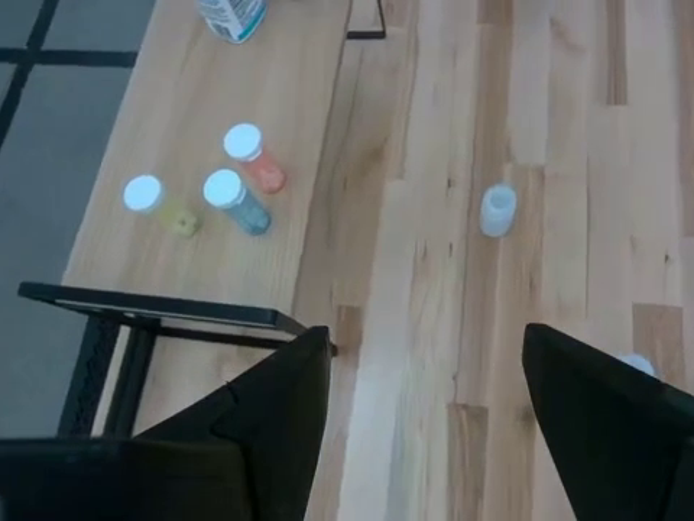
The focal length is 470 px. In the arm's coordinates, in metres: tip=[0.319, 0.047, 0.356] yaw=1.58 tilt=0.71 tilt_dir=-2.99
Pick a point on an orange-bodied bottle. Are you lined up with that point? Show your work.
Orange-bodied bottle: pixel (245, 149)
Spot straight below the gripper: (442, 417)
Gap right in the picture ~ -0.125 m
Gap up in the picture ~ 0.166 m
Picture right, in the arm's axes = (cos(yaw), sin(yaw)) = (cos(1.58), sin(1.58)) = (-0.009, 1.000)
Picture up, in the arm's axes = (-sin(yaw), cos(yaw)) = (-1.000, -0.009)
Move = gap right * picture right + gap up * picture up = -0.125 * (-0.009, 1.000) + 0.166 * (-1.000, -0.009) = (-0.165, -0.126) m
Goal = tip + move = (0.319, 0.047) + (-0.165, -0.126) = (0.154, -0.079) m
Length of the move = sqrt((-0.165)**2 + (-0.126)**2) = 0.208 m
Lined up (within 0.02 m)? 0.208 >= 0.02, so no
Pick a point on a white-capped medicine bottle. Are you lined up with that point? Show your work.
White-capped medicine bottle: pixel (229, 23)
Spot straight below the gripper: (442, 417)
Gap right in the picture ~ -0.171 m
Gap up in the picture ~ 0.323 m
Picture right, in the arm's axes = (cos(yaw), sin(yaw)) = (cos(1.58), sin(1.58)) = (-0.009, 1.000)
Picture up, in the arm's axes = (-sin(yaw), cos(yaw)) = (-1.000, -0.009)
Move = gap right * picture right + gap up * picture up = -0.171 * (-0.009, 1.000) + 0.323 * (-1.000, -0.009) = (-0.321, -0.174) m
Goal = tip + move = (0.319, 0.047) + (-0.321, -0.174) = (-0.002, -0.127) m
Length of the move = sqrt((-0.321)**2 + (-0.174)**2) = 0.365 m
Lined up (within 0.02 m)? 0.365 >= 0.02, so no
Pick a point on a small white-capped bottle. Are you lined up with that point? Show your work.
Small white-capped bottle: pixel (226, 193)
Spot straight below the gripper: (442, 417)
Gap right in the picture ~ -0.136 m
Gap up in the picture ~ 0.134 m
Picture right, in the arm's axes = (cos(yaw), sin(yaw)) = (cos(1.58), sin(1.58)) = (-0.009, 1.000)
Picture up, in the arm's axes = (-sin(yaw), cos(yaw)) = (-1.000, -0.009)
Move = gap right * picture right + gap up * picture up = -0.136 * (-0.009, 1.000) + 0.134 * (-1.000, -0.009) = (-0.133, -0.137) m
Goal = tip + move = (0.319, 0.047) + (-0.133, -0.137) = (0.186, -0.090) m
Length of the move = sqrt((-0.133)**2 + (-0.137)**2) = 0.191 m
Lined up (within 0.02 m)? 0.191 >= 0.02, so no
